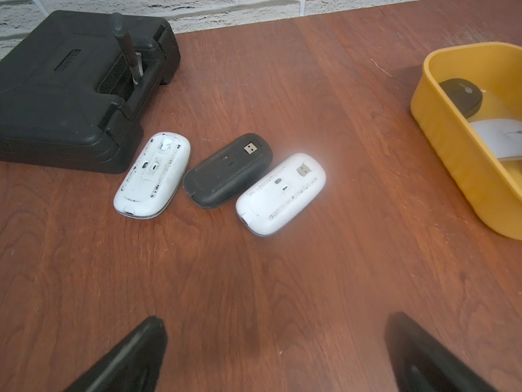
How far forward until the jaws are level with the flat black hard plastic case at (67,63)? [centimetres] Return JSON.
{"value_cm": 27.0}
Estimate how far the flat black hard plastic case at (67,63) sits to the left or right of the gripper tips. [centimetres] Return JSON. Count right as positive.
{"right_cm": -26.8}
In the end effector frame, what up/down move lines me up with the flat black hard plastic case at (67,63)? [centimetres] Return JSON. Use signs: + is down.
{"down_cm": -8.4}
